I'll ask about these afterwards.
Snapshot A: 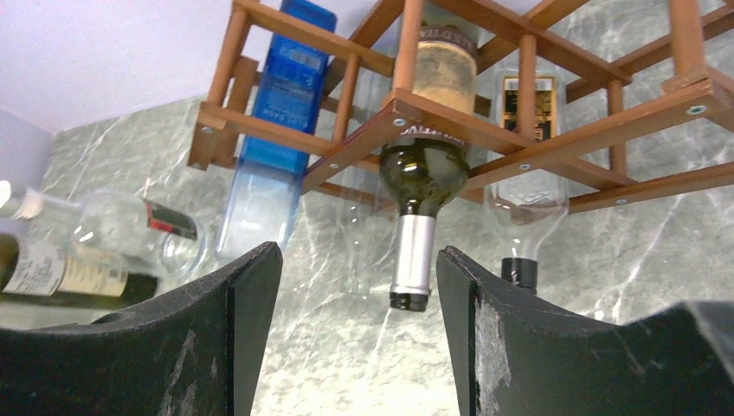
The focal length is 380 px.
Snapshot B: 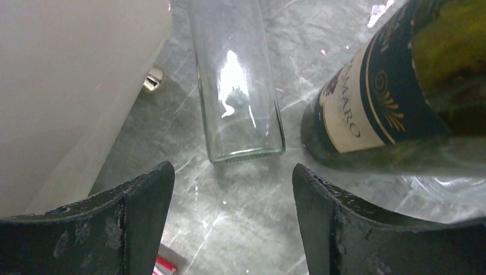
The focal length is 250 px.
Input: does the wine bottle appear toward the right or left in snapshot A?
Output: left
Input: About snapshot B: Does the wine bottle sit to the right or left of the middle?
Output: right
